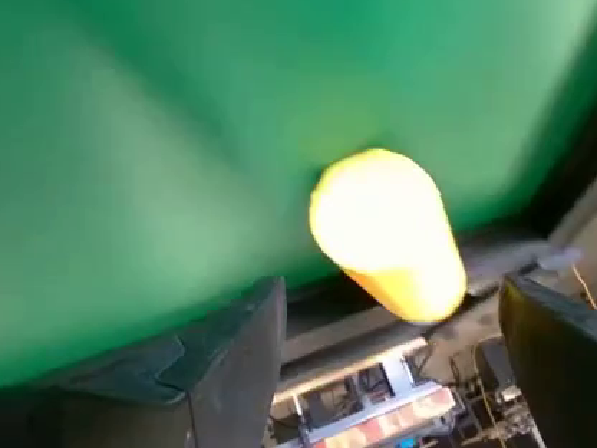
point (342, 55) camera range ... 9 cm.
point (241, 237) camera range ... 13 cm.
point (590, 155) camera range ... 14 cm.
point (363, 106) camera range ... 10 cm.
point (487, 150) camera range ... 14 cm.
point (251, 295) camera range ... 10 cm.
